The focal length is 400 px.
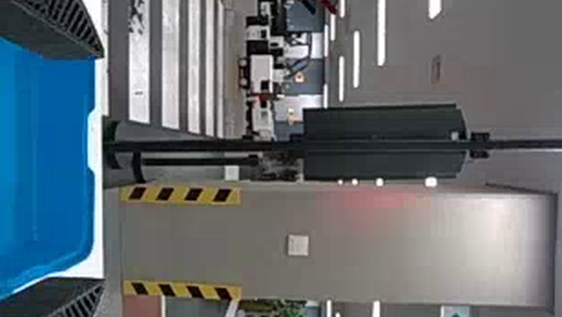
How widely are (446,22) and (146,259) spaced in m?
3.76

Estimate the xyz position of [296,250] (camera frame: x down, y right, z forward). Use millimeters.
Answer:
(586, 94, 2521)

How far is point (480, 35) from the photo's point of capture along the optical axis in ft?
11.58

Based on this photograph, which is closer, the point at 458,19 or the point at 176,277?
the point at 176,277

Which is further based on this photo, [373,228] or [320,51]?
[320,51]

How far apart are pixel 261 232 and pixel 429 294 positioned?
110.6 cm

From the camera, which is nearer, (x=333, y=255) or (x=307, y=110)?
(x=307, y=110)

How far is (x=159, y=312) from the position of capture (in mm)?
3209

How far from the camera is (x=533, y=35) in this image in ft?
9.15

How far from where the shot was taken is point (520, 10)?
115.85 inches

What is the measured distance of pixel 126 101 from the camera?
2651mm

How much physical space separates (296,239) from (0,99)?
219.7 centimetres

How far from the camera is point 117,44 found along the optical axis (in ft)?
8.17

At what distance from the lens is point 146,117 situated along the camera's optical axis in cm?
302.2

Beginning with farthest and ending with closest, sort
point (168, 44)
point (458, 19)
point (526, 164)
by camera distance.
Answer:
point (458, 19), point (168, 44), point (526, 164)

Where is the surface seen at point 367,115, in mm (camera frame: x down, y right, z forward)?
(-195, 391, 1855)

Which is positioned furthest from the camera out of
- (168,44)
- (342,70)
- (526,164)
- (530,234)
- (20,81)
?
(342,70)

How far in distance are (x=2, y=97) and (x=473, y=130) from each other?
148.13 inches

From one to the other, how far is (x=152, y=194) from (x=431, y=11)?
3.74 metres

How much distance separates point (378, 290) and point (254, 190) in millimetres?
999

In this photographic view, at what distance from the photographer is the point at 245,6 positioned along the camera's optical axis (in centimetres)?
711.4

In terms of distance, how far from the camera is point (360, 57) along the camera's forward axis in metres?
8.09

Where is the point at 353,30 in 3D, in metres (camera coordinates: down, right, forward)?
(-2.591, 1.432, 8.173)
